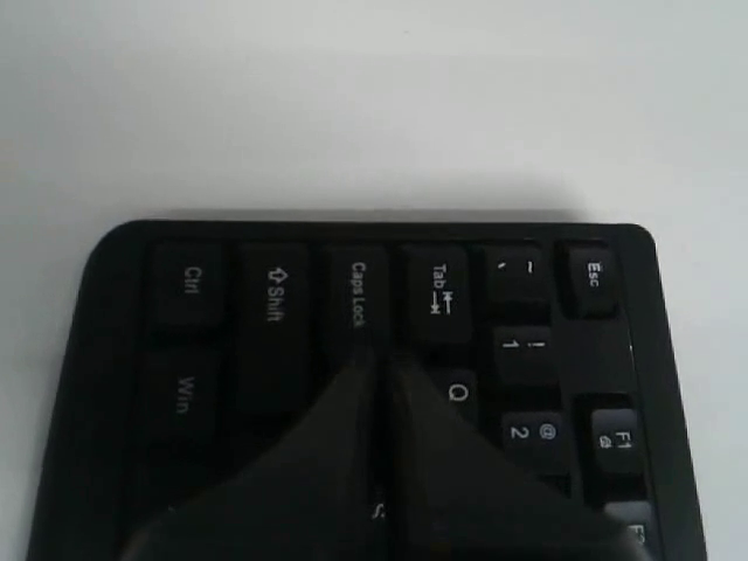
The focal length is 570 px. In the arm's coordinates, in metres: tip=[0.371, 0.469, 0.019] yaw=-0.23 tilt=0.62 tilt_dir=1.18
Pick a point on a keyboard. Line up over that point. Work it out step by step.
Keyboard: at (277, 295)
Spot straight below the gripper: (365, 416)
Gap right in the image ≈ -0.023 m
Gap up in the image ≈ 0.027 m
Image right, in the arm's axes = (cos(yaw), sin(yaw)) = (cos(-0.23), sin(-0.23)) = (0.974, -0.228)
Image up, in the arm's axes = (-sin(yaw), cos(yaw)) = (0.228, 0.974)
Move = gap right · image right + gap up · image up = -0.023 · (0.974, -0.228) + 0.027 · (0.228, 0.974) = (-0.016, 0.032) m
Goal = tip + move = (0.371, 0.469) + (-0.016, 0.032) = (0.355, 0.501) m
Distance to move = √((-0.016)² + 0.032²) = 0.036 m
Already lined up (within 0.02 m)? 0.036 ≥ 0.02, so no
